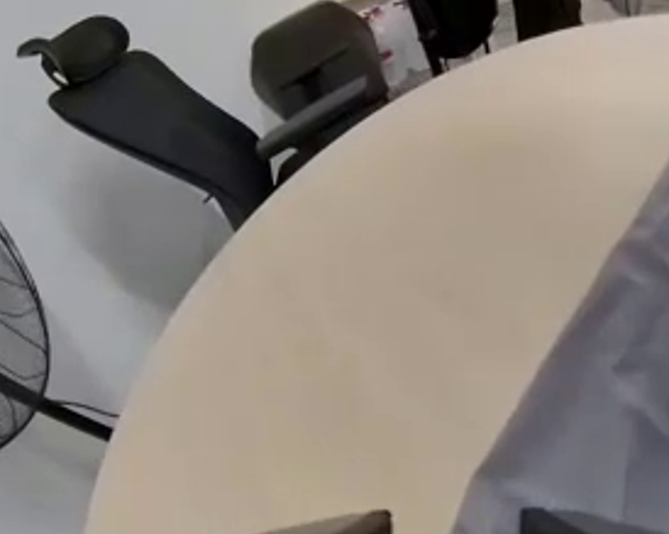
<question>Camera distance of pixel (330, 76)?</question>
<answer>45.3 in</answer>
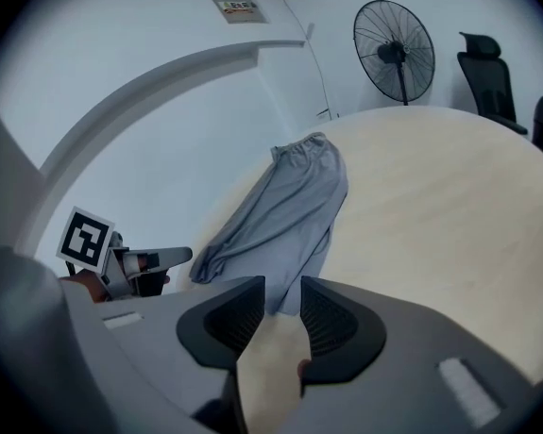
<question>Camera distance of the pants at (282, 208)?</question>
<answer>10.6 in</answer>
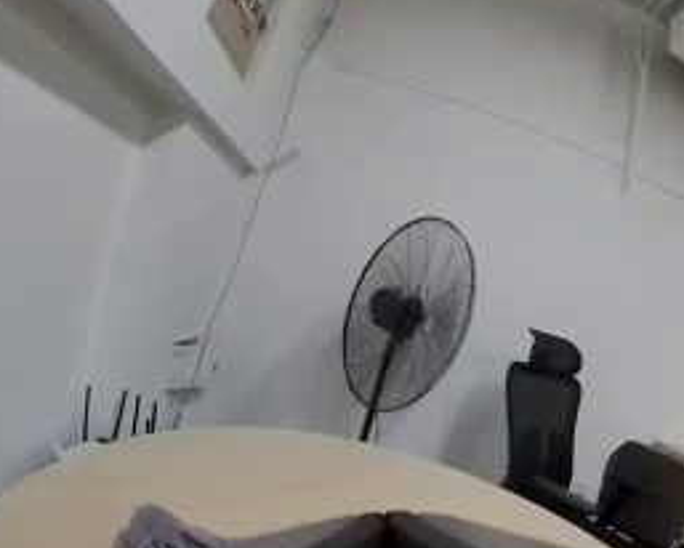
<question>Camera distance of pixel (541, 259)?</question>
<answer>72.3 in</answer>
